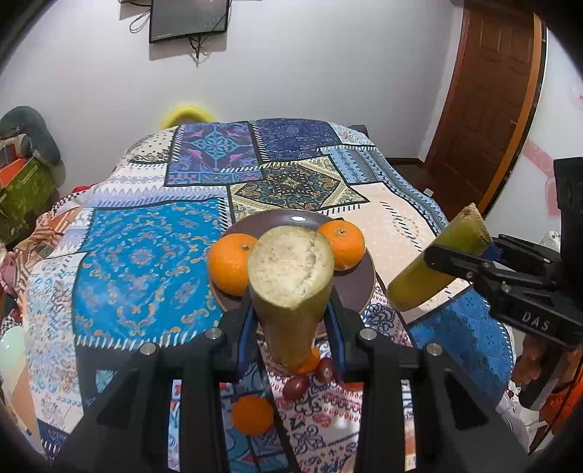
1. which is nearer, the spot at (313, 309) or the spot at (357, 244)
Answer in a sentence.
Comparing how far the spot at (313, 309) and the spot at (357, 244) are from the camera, the nearer is the spot at (313, 309).
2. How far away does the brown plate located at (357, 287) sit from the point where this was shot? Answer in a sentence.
The brown plate located at (357, 287) lies at roughly 24.7 centimeters from the camera.
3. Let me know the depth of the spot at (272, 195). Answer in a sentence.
From the lens, the spot at (272, 195) is about 39.4 centimeters away.
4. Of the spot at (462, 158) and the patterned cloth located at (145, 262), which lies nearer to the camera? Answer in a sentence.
Of the patterned cloth located at (145, 262) and the spot at (462, 158), the one nearer the lens is the patterned cloth located at (145, 262).
